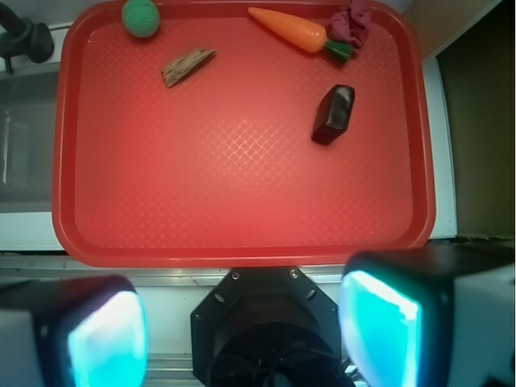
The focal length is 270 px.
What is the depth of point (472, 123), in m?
0.262
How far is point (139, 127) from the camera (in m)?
0.281
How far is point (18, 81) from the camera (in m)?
0.283
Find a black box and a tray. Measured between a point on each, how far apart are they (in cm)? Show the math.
Black box: at (334, 114), depth ≈ 24.6 cm
Tray: at (242, 218), depth ≈ 27.7 cm
Offset in the image plane ≈ 13.3 cm
Depth offset = 27.7 − 24.6 = 3.1 cm
Straight-line distance = √(offset in the image plane² + depth offset²) = √(13.3² + 3.1²) = 13.7 cm
